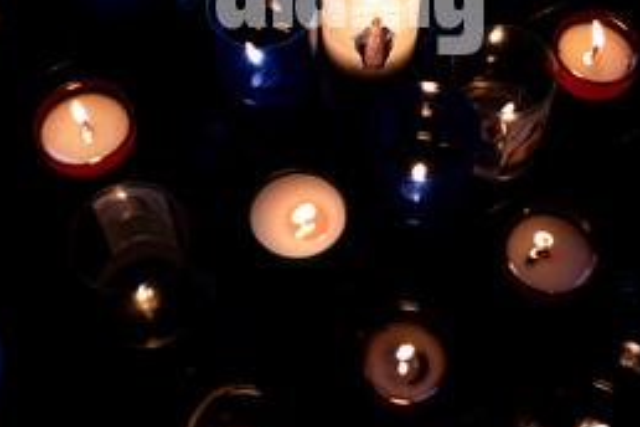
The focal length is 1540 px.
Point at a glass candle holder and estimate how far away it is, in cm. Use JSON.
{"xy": [135, 261], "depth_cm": 85.6}
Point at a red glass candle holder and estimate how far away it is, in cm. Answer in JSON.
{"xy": [85, 130], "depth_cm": 85.9}
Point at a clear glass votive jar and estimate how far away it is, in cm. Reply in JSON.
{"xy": [509, 100], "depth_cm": 89.4}
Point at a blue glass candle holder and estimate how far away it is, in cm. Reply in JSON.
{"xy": [261, 45], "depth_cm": 82.1}
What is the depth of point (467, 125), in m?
0.832
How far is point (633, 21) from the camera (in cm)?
95.3
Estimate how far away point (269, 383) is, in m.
0.843
